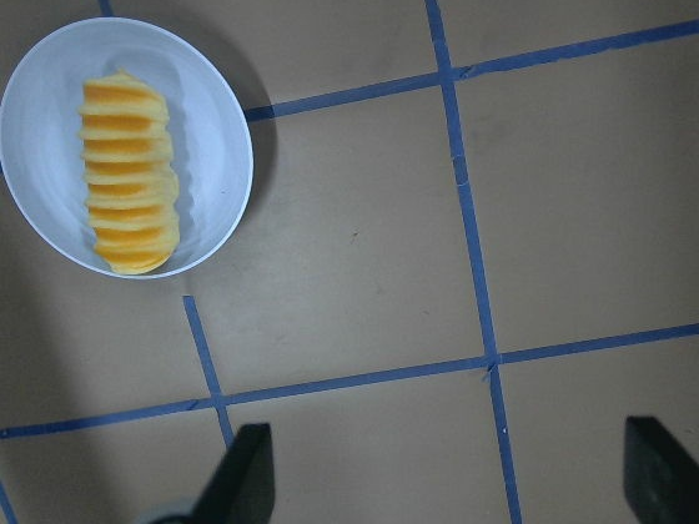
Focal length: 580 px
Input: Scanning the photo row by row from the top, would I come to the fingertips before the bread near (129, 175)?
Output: no
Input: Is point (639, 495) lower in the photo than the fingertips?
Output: yes
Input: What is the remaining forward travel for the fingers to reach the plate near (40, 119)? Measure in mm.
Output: roughly 308 millimeters
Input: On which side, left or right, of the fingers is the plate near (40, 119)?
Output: left
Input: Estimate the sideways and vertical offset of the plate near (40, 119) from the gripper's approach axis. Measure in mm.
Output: left: 297 millimeters; up: 107 millimeters
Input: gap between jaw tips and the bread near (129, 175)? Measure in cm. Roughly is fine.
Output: roughly 35 centimeters
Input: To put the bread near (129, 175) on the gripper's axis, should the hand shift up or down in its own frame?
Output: up
